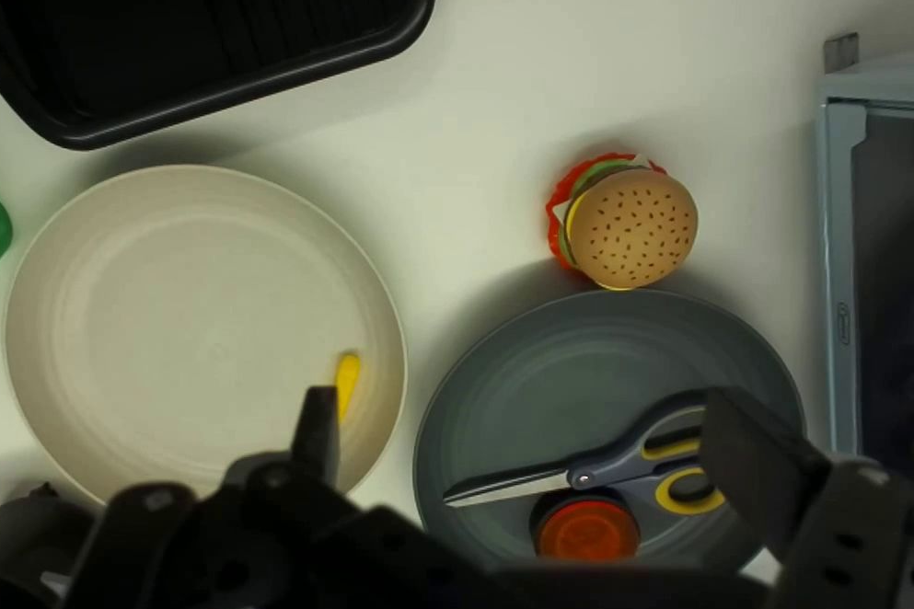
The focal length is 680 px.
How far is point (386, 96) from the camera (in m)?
0.395
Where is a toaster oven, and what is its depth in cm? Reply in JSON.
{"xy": [899, 265], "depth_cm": 37.0}
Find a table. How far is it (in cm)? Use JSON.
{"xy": [493, 147], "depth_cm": 40.4}
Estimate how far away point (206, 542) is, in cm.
11.0
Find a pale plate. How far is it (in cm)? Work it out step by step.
Location: (201, 312)
Edges: (4, 338), (399, 322)
Span in pixels = sqrt((399 - 4)^2 + (338 - 322)^2) = 395 px
Actual span: about 25.1 cm
Depth = focal length * actual span / span in pixels = 680 * 25.1 / 395 = 43.2 cm
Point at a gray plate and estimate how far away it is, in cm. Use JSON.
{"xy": [549, 394], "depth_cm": 45.0}
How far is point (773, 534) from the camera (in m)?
0.131
